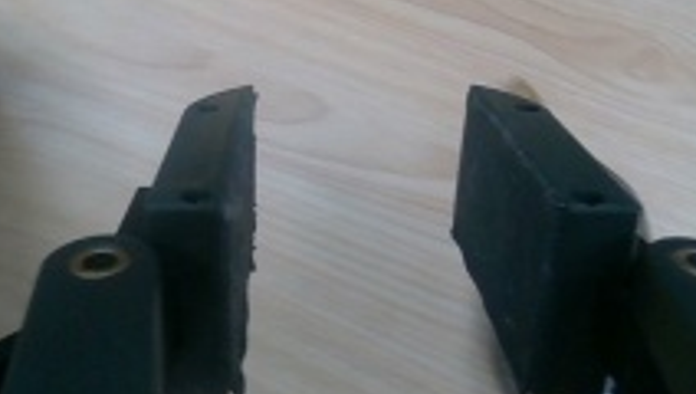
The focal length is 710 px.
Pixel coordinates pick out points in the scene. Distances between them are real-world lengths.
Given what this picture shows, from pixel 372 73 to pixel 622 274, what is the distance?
0.15 metres

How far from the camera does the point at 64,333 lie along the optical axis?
0.06 m

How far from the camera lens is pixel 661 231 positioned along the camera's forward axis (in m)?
0.21

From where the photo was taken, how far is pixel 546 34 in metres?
0.24

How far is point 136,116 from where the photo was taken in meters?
0.22

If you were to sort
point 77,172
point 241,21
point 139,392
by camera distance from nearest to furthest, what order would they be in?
point 139,392, point 77,172, point 241,21

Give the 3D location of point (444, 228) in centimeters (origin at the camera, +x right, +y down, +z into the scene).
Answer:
(2.7, 0.8, 20.8)

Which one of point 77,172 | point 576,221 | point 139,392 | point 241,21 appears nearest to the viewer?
point 139,392

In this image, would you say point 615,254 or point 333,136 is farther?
point 333,136

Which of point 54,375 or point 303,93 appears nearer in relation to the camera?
point 54,375

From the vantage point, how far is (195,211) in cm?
7.7

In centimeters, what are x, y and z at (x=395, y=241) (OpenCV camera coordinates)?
(1.3, 1.2, 20.6)

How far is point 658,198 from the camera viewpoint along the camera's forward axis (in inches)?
8.50

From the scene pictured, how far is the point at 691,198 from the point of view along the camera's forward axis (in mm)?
216

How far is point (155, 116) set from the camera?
0.22 m

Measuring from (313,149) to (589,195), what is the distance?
140 millimetres

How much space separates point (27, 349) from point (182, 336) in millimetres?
22

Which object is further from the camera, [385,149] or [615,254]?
[385,149]

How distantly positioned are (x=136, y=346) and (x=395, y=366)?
0.451 feet

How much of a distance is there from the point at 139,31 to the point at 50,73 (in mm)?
32

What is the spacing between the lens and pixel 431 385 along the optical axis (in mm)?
191

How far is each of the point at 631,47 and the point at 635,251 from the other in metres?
0.18

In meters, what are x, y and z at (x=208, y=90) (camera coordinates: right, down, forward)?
(-0.045, -0.034, 0.222)
